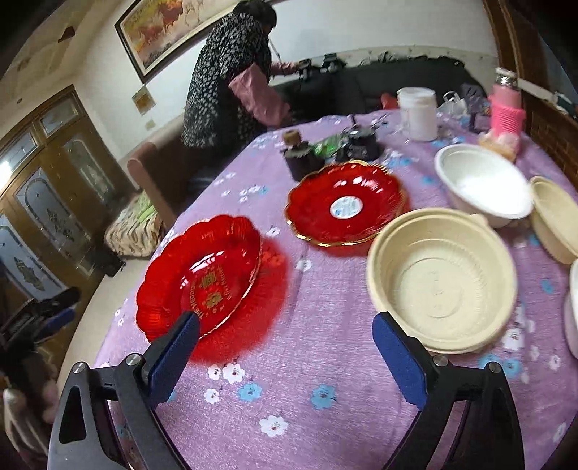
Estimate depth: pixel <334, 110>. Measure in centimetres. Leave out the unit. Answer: 116.4
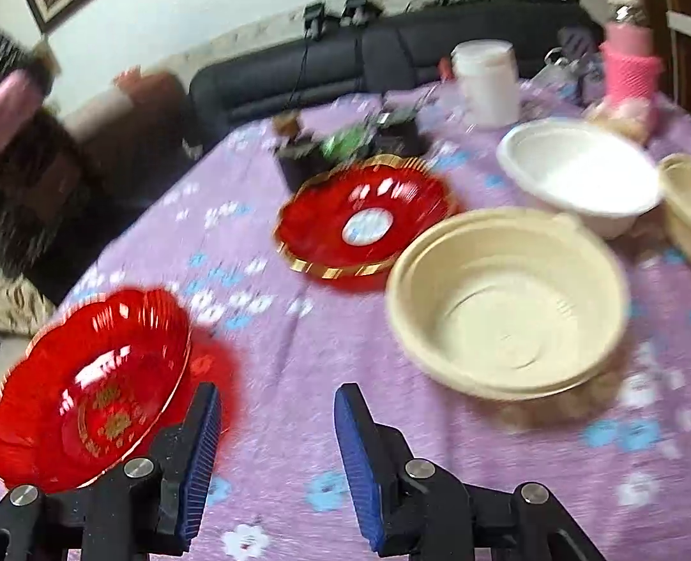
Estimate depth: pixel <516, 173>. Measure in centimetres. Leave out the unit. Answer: 27.7
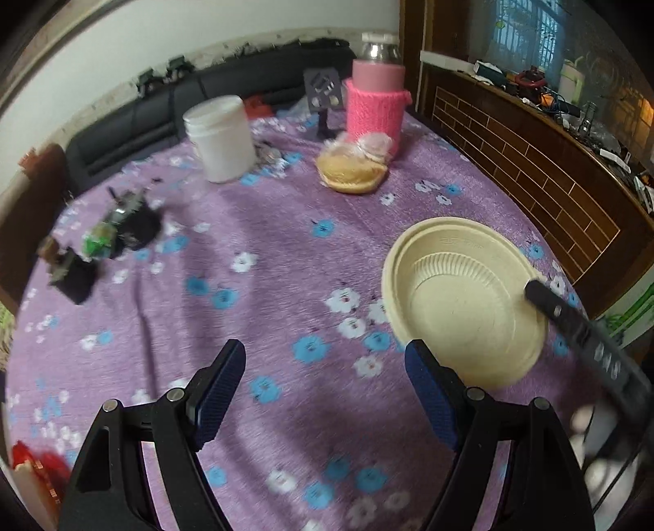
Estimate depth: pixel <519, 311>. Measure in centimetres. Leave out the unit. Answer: 16.7
